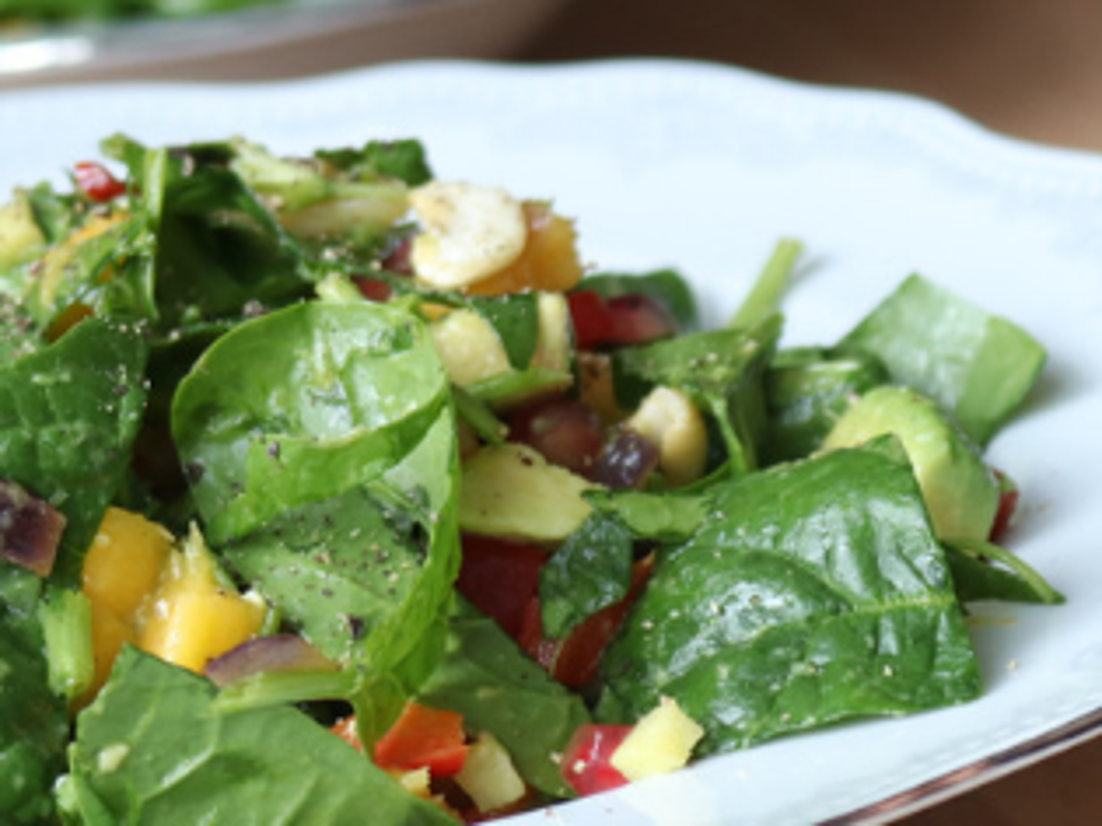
What width must the gripper clear to close on the baby spinach located at (334, 481)? Report lengths in millimeters. Number only. 28
For a two-finger grasp, how wide is the green spinach leaf located at (799, 607)? Report lengths in millimeters. Number only. 37
Give an estimate of the distance between the baby spinach located at (334, 481) and the green spinach leaf located at (799, 607). Report lengths in millimeters. Number only. 50
